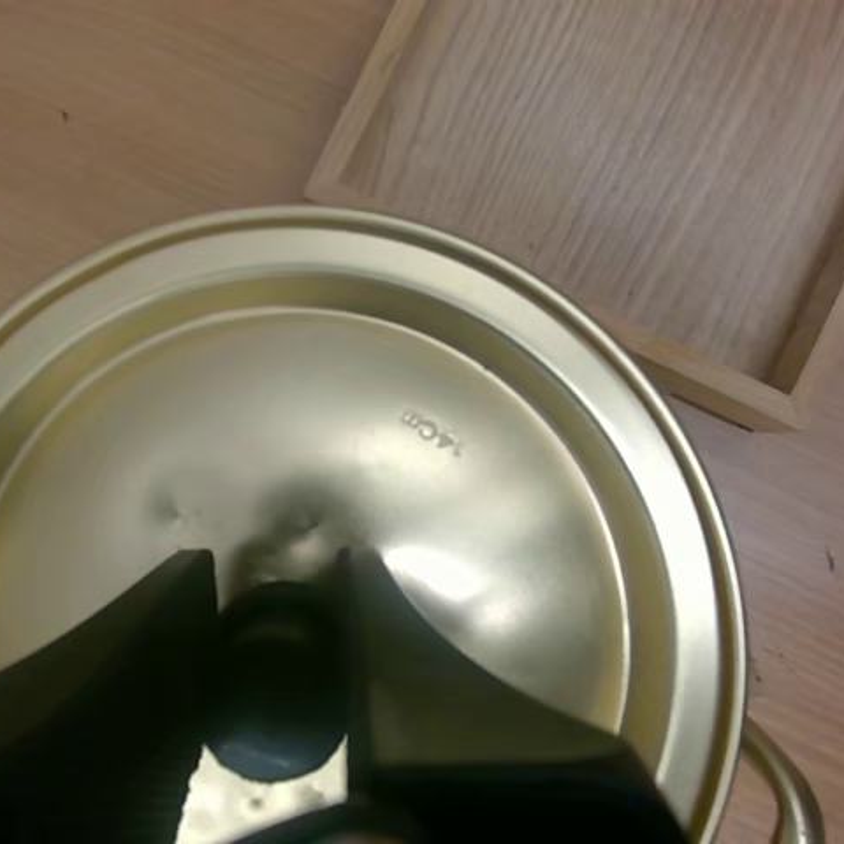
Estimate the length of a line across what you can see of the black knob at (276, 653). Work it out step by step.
True size ≈ 3.4 cm
Edge pixels: (276, 582), (276, 781)
Apparent size = 781 - 582 = 199 px
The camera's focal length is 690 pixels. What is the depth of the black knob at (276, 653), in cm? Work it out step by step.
Distance = focal length · true size / apparent size = 690 · 3.4 / 199 = 11.8 cm
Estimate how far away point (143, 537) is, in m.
0.139
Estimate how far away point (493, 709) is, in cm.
6.6
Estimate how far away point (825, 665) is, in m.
0.219
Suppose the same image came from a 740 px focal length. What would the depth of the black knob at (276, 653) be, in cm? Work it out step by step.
Distance = focal length · true size / apparent size = 740 · 3.4 / 199 = 12.6 cm
